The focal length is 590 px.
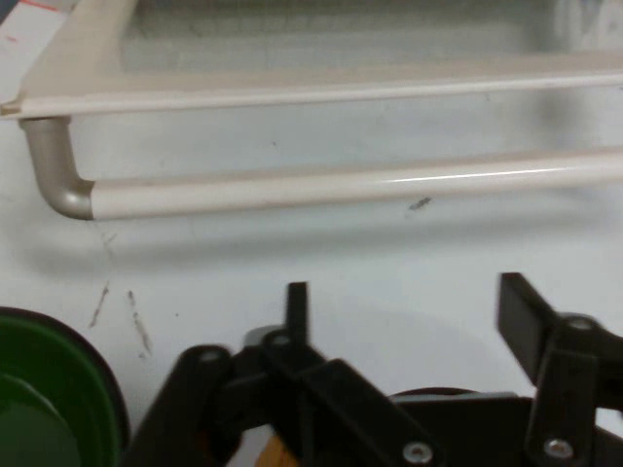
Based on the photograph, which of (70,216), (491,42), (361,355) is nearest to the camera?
(70,216)

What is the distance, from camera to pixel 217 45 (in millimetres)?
454

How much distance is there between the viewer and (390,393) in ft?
1.094

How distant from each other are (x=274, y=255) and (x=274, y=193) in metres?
0.113

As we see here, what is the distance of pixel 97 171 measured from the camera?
1.292 feet

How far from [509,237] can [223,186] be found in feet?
0.694

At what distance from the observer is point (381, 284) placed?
1.198 feet

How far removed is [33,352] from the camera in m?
0.293

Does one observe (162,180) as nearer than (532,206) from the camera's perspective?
Yes

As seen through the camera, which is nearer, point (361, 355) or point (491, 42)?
point (361, 355)

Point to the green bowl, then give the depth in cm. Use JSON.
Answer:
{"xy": [39, 390], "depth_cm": 30.3}

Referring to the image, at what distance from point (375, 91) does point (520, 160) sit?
79 millimetres

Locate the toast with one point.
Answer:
[273,453]

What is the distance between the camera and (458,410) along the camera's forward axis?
0.112m

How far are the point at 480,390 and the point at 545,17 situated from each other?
12.60 inches

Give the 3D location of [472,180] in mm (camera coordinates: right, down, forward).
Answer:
(73, -24, 270)

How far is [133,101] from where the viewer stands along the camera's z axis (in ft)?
0.793

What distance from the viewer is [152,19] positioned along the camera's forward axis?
0.461 meters

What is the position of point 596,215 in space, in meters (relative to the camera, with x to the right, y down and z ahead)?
(0.191, -0.012, 0.399)
